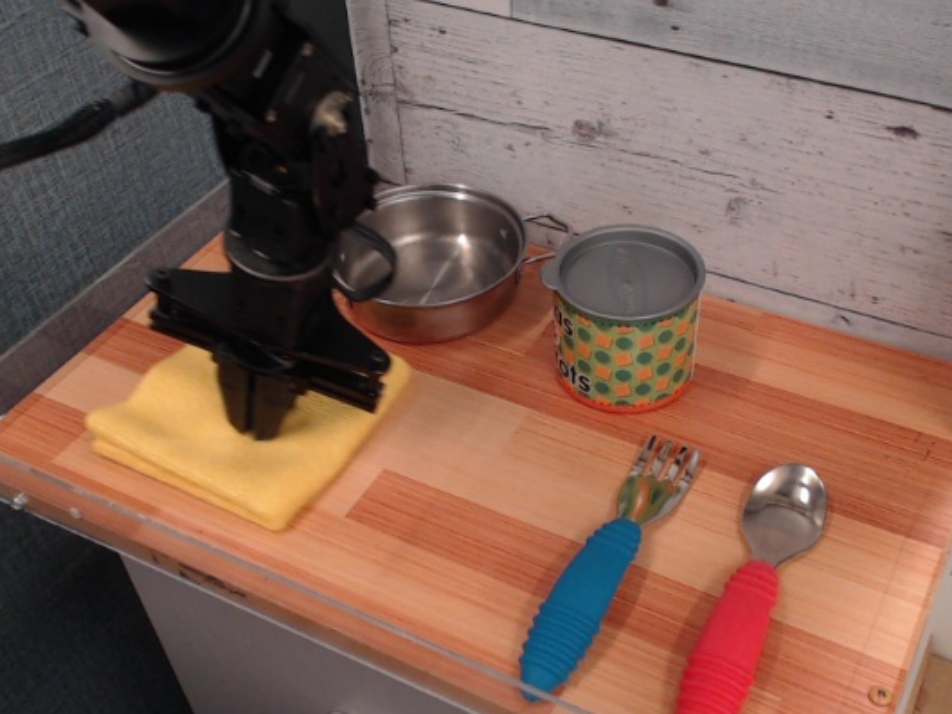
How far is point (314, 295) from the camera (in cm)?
43.5
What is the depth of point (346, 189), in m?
0.392
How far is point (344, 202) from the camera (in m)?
0.396
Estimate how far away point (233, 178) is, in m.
0.387
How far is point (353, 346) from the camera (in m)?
0.446
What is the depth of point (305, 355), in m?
0.440
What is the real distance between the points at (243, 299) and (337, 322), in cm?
4.2
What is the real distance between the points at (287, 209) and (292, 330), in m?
0.061
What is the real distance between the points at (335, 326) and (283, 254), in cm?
5.7
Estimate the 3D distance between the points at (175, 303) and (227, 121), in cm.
9.5
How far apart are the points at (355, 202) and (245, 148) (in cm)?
4.3
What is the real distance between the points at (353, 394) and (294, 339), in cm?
3.7
